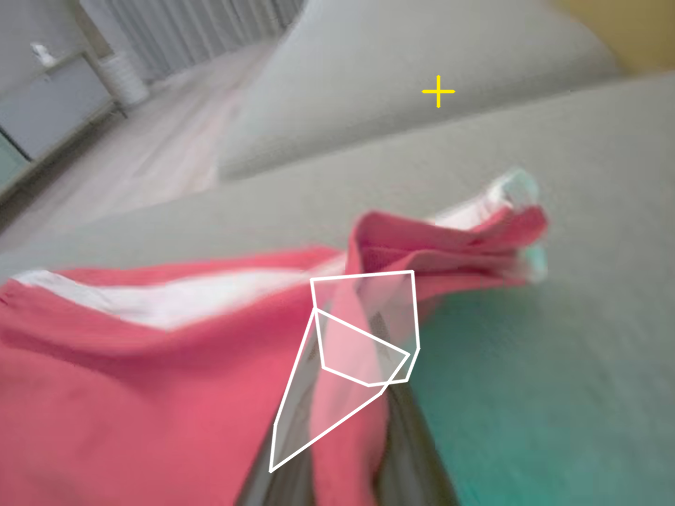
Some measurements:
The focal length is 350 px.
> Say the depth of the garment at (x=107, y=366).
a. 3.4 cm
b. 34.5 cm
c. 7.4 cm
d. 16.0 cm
d
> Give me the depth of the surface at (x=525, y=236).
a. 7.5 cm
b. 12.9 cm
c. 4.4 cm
b
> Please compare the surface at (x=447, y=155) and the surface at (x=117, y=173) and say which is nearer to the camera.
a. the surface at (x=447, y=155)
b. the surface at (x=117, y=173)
a
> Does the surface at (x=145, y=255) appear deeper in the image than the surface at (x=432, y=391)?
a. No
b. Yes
b
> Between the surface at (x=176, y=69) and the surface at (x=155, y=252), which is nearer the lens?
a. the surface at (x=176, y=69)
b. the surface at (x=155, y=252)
b
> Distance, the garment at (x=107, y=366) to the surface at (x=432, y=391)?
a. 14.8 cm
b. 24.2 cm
a
